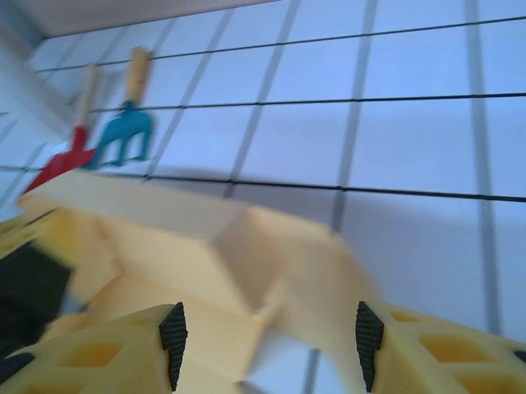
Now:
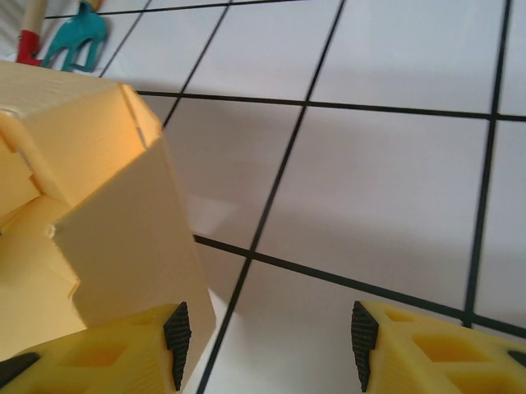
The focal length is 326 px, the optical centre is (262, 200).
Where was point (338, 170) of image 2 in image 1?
[380, 242]
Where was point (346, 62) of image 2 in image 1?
[370, 154]
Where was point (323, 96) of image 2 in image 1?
[357, 182]
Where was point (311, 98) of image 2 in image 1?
[347, 184]
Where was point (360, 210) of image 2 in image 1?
[404, 274]
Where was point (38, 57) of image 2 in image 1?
[87, 147]
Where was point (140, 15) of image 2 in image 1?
[181, 110]
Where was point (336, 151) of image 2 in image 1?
[376, 227]
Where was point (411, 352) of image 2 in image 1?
on the gripper
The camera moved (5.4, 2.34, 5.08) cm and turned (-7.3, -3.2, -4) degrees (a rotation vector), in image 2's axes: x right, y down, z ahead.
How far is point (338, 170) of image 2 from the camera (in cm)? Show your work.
Same point in image 1: (380, 242)
Lens distortion: small
Without the rotation = (380, 242) rotated by (7.3, 3.2, 4) degrees = (398, 210)
Disparity in x = 398 - 338 = 60 px
Pixels from centre = 398 - 262 = 136 px
Depth = (focal length * move right - pixels from centre * move ahead) / disparity = (326 * 5.4 - 136 * 5.08) / 60 = (1760.4 - 690.88) / 60 = 1069.52 / 60 = 17.8 cm
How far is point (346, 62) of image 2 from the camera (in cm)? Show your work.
Same point in image 1: (370, 154)
Lens distortion: small
Without the rotation = (370, 154) rotated by (7.3, 3.2, 4) degrees = (398, 118)
Disparity in y = 118 - 62 = 56 px
Pixels from centre = 118 - 200 = -82 px
Depth = (focal length * move down - pixels from centre * move ahead) / disparity = (326 * 2.34 - (-82) * 5.08) / 56 = (762.84 - (-416.56)) / 56 = 1179.4 / 56 = 21.1 cm
